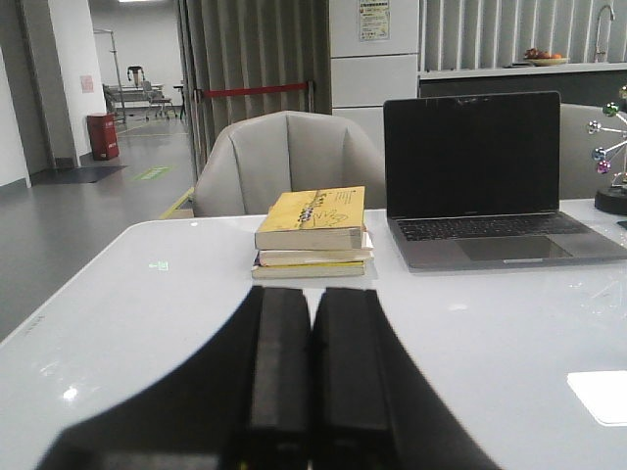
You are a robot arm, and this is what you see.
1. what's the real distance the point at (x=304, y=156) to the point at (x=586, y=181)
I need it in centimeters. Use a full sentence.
The straight-line distance between the point at (x=304, y=156) and the point at (x=586, y=181) is 64.7 centimeters.
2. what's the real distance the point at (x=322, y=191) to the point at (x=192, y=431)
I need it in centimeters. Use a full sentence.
The straight-line distance between the point at (x=322, y=191) and the point at (x=192, y=431) is 75.8 centimeters.
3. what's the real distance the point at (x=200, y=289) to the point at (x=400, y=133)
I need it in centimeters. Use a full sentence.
The straight-line distance between the point at (x=200, y=289) and the point at (x=400, y=133) is 42.4 centimeters.
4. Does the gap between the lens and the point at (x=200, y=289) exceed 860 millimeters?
no
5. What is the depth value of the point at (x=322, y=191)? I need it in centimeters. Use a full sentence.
From the lens, the point at (x=322, y=191) is about 81.9 centimeters away.
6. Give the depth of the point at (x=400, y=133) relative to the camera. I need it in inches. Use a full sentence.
Seen from the camera, the point at (x=400, y=133) lies at a depth of 32.3 inches.
